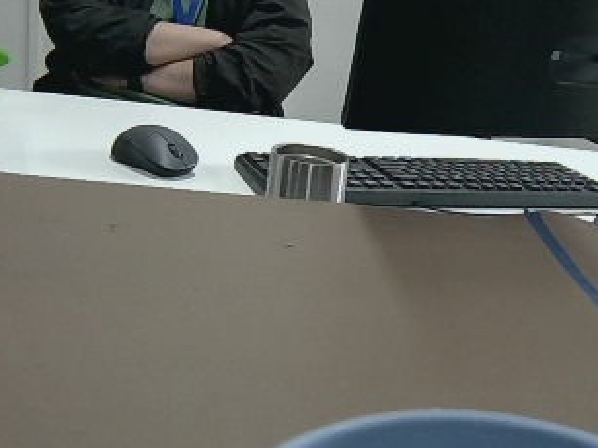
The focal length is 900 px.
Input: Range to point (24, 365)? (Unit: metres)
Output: About 0.368 metres
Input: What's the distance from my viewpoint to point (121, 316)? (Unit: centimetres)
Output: About 41.8 centimetres
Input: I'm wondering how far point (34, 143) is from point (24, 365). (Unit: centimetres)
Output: About 70.3 centimetres
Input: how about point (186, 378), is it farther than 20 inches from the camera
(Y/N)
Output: N
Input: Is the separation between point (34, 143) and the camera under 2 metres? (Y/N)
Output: Y
